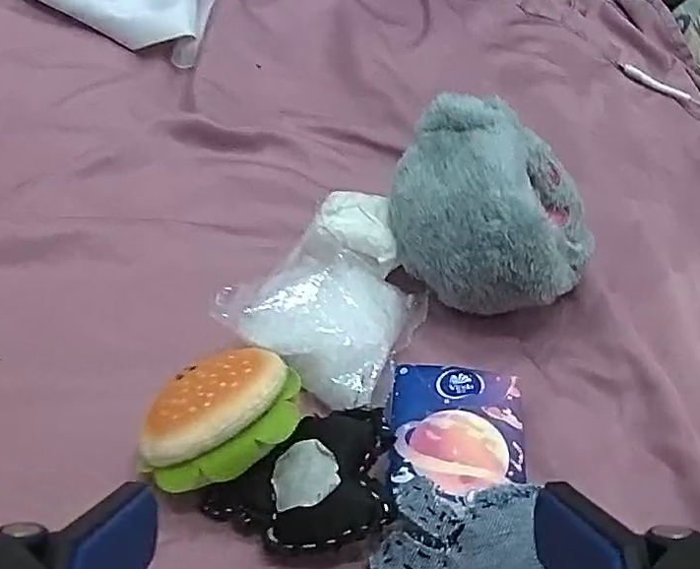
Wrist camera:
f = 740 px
The z-distance from the camera to the point at <143, 431> is 9.5 in.
The extra depth of the point at <639, 488> over the point at <261, 568> is 1.7 in.
In this image, the point at <439, 323> is behind the point at <433, 384> by roughly 1.7 in.
